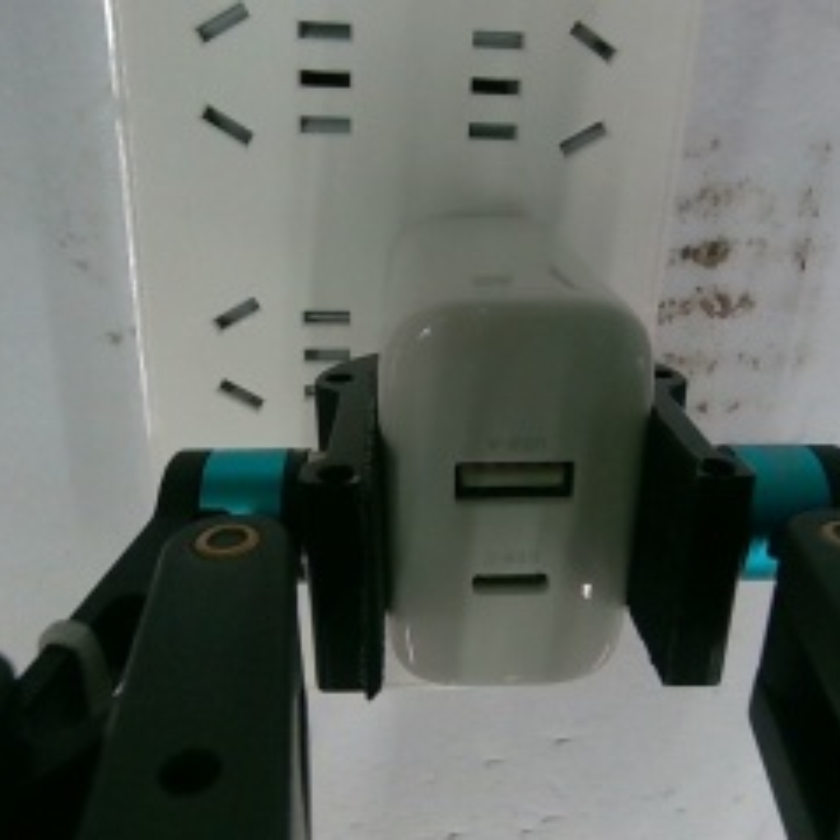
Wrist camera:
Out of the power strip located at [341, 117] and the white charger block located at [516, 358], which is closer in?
white charger block
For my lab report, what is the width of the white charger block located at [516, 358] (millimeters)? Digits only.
30
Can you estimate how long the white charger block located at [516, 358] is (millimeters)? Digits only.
68
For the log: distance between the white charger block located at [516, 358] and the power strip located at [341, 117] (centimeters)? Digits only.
5.3
